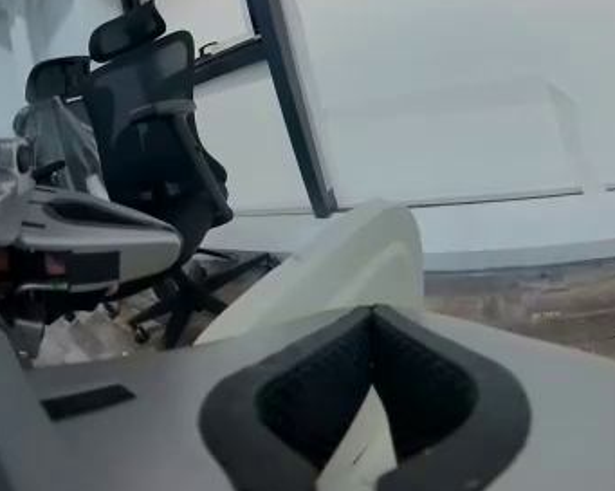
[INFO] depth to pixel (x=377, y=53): 0.828 meters
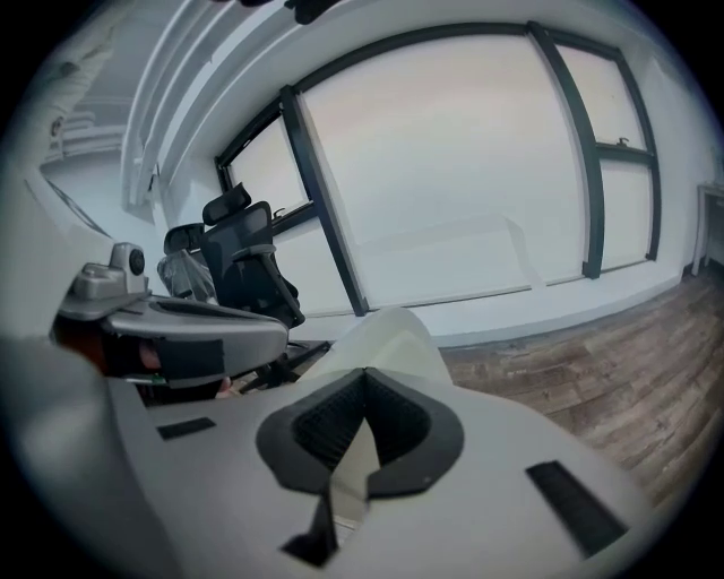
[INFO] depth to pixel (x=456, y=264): 0.958 meters
